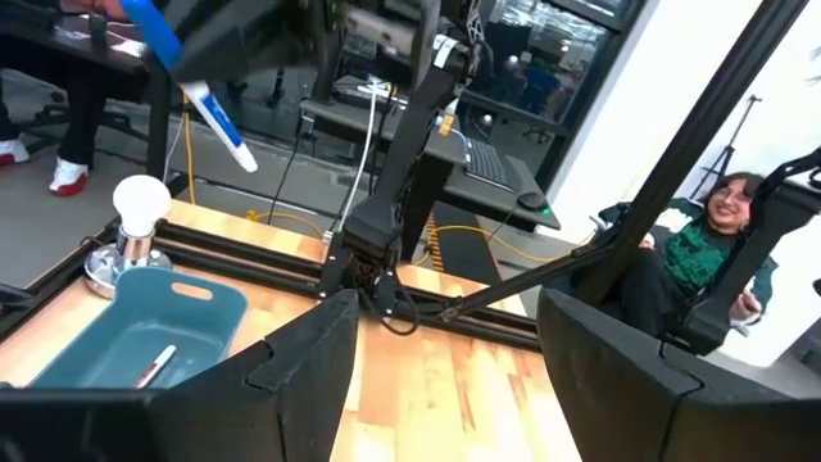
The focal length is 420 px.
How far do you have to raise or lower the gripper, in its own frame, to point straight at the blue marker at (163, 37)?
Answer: up by 7.6 cm
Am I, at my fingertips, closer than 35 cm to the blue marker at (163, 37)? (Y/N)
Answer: Y
